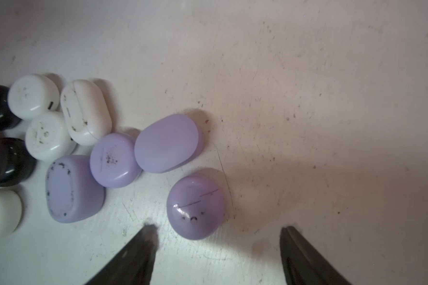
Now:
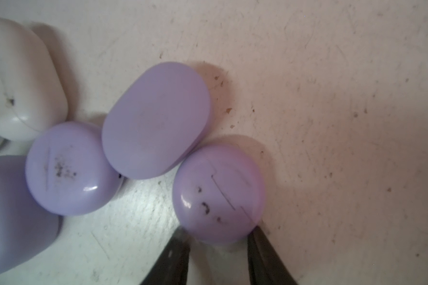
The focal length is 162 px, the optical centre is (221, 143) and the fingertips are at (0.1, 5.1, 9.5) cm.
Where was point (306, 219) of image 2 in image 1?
[259, 189]
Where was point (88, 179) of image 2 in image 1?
[123, 166]
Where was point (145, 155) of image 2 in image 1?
[157, 160]
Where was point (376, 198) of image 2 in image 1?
[306, 173]
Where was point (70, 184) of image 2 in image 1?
[113, 167]
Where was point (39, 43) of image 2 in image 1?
[98, 90]
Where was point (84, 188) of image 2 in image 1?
[121, 171]
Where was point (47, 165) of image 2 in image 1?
[101, 157]
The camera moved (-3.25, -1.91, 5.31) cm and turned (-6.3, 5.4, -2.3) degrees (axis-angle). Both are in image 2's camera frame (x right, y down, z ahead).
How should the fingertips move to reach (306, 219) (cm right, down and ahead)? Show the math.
Same point in image 1: (259, 189)
Lens distortion: small
Without the rotation = (259, 189) rotated by (6.3, -5.4, 2.3) degrees = (241, 171)
Shift in x = 241 - 306 = -65 px
Pixels from centre = 241 - 221 = 20 px
Depth = (focal length × move right - pixels from centre × move ahead) / shift = (162 × (-3.25) - 20 × 5.31) / (-65) = (-526.5 - 106.2) / (-65) = -632.7 / (-65) = 9.7 cm
Right of the camera ≈ 5.1 cm
Down from the camera ≈ 4.2 cm
Offset = (right, down, depth) - fingertips = (5.1, 4.2, 9.7) - (0.1, 5.1, 9.5) = (5.0, -0.9, 0.2) cm
Is that point where the fingertips would close? no
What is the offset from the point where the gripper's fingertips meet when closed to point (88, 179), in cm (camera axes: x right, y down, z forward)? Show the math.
Same point in image 1: (123, 166)
Lens distortion: small
Without the rotation = (123, 166) rotated by (6.3, -5.4, 2.3) degrees = (101, 144)
Shift in y = 144 - 179 = -35 px
Pixels from centre = 144 - 143 = 1 px
Depth = (focal length × move down - pixels from centre × move ahead) / shift = (162 × (-1.91) - 1 × 5.31) / (-35) = (-309.42 - 5.31) / (-35) = -314.73 / (-35) = 9.0 cm
Right of the camera ≈ -7.4 cm
Down from the camera ≈ 1.8 cm
Offset = (right, down, depth) - fingertips = (-7.4, 1.8, 9.0) - (0.1, 5.1, 9.5) = (-7.5, -3.3, -0.5) cm
Is that point where the fingertips would close? no
